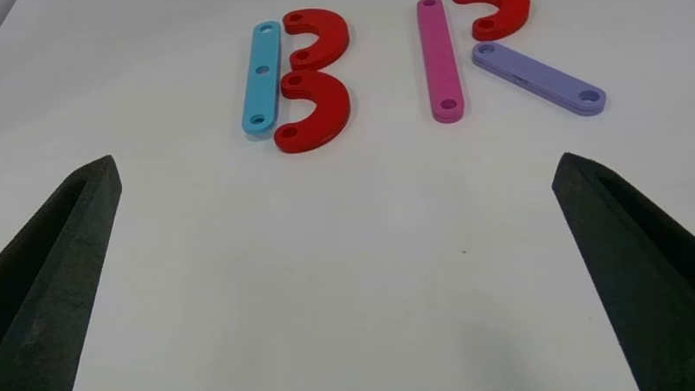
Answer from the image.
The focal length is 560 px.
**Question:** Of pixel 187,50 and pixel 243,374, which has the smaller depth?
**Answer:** pixel 243,374

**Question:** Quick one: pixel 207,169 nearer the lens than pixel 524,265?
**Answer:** No.

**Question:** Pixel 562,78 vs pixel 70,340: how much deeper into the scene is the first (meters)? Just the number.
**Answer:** 0.238

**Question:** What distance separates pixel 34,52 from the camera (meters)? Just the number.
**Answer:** 0.460

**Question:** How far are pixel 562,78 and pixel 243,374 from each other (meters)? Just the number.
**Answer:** 0.235

